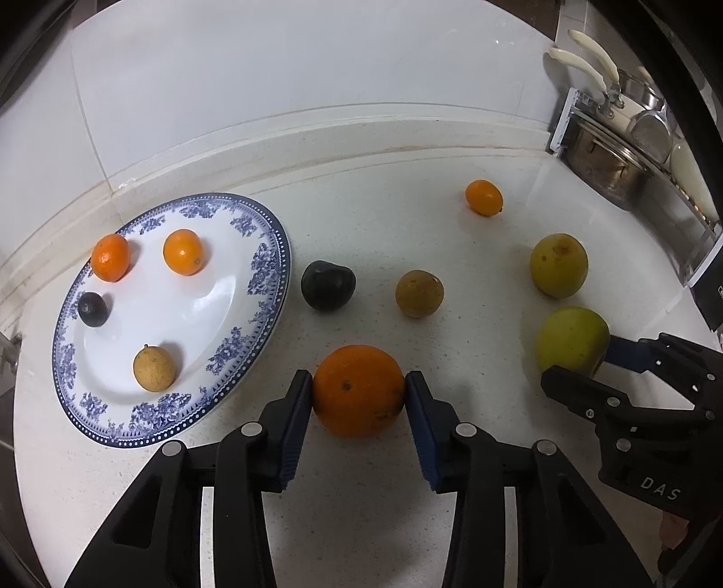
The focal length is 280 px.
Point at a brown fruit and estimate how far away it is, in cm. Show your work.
Pixel: (419, 294)
Endpoints: (407, 316), (429, 272)
Apparent span = sqrt((429 - 407)^2 + (316 - 272)^2) = 49 px
Real span ≈ 2.8 cm
Depth = focal length * real span / apparent span = 280 * 2.8 / 49 = 16.0 cm
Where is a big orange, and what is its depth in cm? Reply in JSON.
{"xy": [357, 407], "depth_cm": 10.1}
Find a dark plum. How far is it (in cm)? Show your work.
Pixel: (329, 286)
Endpoints: (301, 280), (352, 294)
Apparent span = sqrt((352 - 301)^2 + (294 - 280)^2) = 53 px
Real span ≈ 3.0 cm
Depth = focal length * real span / apparent span = 280 * 3.0 / 53 = 15.8 cm
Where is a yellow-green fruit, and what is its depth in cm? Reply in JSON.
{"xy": [559, 265], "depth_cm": 15.4}
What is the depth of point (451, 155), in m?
0.318
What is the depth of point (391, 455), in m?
0.119
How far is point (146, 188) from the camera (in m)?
0.197
